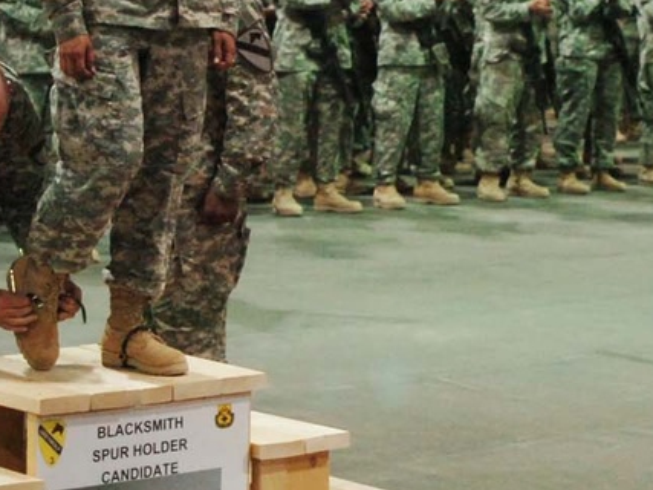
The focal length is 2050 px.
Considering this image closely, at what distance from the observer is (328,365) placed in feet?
26.5

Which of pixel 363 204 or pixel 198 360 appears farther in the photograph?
pixel 363 204

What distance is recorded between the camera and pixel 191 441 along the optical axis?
4974 mm

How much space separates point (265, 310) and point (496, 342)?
1.23 meters

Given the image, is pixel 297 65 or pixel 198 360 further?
pixel 297 65

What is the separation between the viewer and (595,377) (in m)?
7.89

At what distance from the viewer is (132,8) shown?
519 centimetres

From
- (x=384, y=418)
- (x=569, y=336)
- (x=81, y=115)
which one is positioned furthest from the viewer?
(x=569, y=336)

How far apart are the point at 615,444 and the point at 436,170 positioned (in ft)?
24.3

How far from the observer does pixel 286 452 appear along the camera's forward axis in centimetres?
509

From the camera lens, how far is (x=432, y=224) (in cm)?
1276

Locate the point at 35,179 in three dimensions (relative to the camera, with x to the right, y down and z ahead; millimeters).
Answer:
(-737, -165, 5201)

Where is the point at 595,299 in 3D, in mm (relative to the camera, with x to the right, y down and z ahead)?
(1291, 260, 9823)

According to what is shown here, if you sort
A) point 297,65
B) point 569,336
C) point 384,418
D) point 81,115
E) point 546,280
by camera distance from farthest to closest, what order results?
point 297,65, point 546,280, point 569,336, point 384,418, point 81,115

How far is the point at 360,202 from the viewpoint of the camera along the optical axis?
45.3 feet

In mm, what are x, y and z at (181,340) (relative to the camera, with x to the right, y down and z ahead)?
(-423, 278, 5986)

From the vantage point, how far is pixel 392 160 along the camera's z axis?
13.7 metres

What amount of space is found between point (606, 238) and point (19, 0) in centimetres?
371

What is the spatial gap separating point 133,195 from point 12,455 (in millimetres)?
781

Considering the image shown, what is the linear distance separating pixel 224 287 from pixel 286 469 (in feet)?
3.25

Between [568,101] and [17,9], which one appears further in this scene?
[568,101]

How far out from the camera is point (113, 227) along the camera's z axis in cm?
539

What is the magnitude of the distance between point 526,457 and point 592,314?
2914mm
